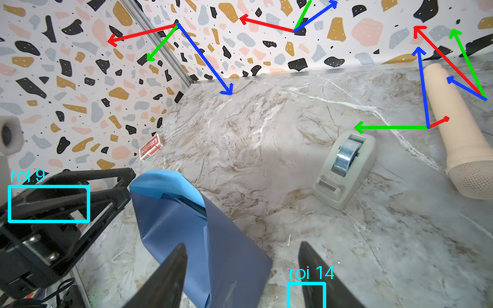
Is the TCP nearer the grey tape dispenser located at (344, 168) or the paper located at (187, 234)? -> The paper.
